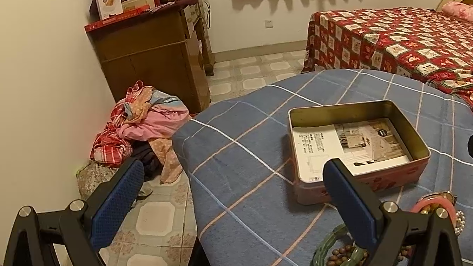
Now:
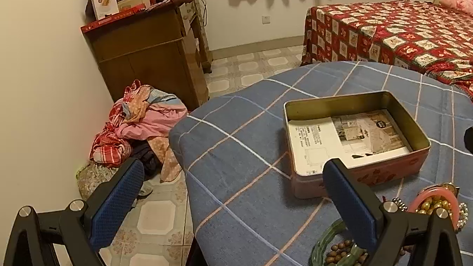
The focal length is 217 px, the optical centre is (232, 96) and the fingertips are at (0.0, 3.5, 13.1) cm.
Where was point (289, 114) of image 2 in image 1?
[293, 121]
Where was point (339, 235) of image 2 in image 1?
[340, 240]
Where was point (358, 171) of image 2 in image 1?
[359, 178]
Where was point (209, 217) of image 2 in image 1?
[214, 221]
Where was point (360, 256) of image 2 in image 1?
[360, 261]
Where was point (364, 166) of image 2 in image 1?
[365, 174]
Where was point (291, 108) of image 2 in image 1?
[295, 115]
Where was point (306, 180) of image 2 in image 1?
[309, 186]
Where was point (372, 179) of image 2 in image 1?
[373, 187]
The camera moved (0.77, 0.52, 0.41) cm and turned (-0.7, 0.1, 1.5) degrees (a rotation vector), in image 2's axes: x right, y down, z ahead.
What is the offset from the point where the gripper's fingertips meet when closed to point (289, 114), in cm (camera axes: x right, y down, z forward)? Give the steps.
Same point in image 1: (293, 121)
Lens distortion: small
Corrected for the turn = (293, 121) rotated by (0.7, -0.1, -1.5) degrees = (293, 117)
Disparity in x = 293 - 289 = 4 px, too small to triangulate
Depth: about 35.1 cm
Right of the camera: about 9.5 cm
Down from the camera: about 2.9 cm
From the fingertips = (right, down, depth) - fingertips = (9.5, 2.9, 35.1) - (0.0, 3.5, 13.1) = (9.5, -0.6, 22.0) cm
If I closed now, would that point be between the fingertips? no
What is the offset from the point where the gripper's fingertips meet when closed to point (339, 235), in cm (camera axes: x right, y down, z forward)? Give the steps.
Same point in image 1: (340, 240)
Lens distortion: too large to triangulate
Depth: about 17.8 cm
Right of the camera: about 11.7 cm
Down from the camera: about 15.1 cm
From the fingertips = (right, down, depth) - fingertips = (11.7, 15.1, 17.8) - (0.0, 3.5, 13.1) = (11.7, 11.6, 4.7) cm
If I closed now, would that point be between the fingertips? no
